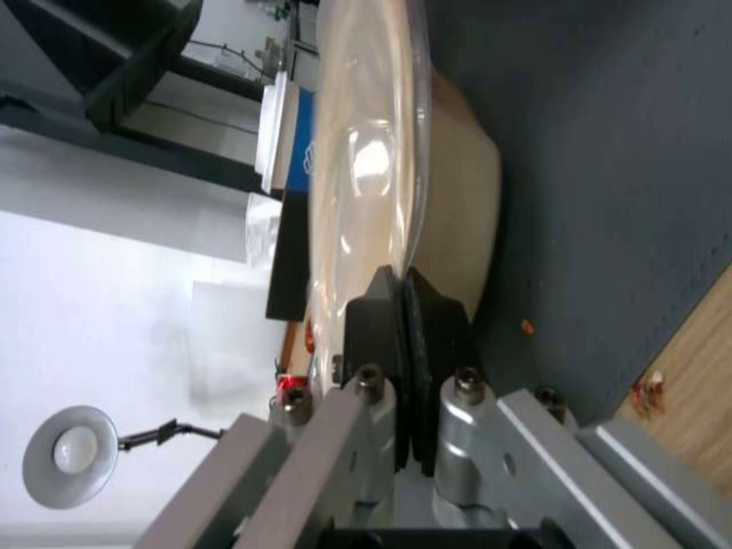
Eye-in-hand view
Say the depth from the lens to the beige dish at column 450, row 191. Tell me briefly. Close to 16 centimetres.
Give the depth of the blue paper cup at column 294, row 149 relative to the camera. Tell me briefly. Depth: 35 centimetres.
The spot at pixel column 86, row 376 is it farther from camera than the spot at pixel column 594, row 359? yes
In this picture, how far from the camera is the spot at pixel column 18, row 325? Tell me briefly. 79 centimetres, roughly.
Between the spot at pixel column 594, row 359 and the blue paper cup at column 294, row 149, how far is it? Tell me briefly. 28 centimetres or so.
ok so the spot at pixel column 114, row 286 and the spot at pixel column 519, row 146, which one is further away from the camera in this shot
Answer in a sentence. The spot at pixel column 114, row 286 sits farther back.
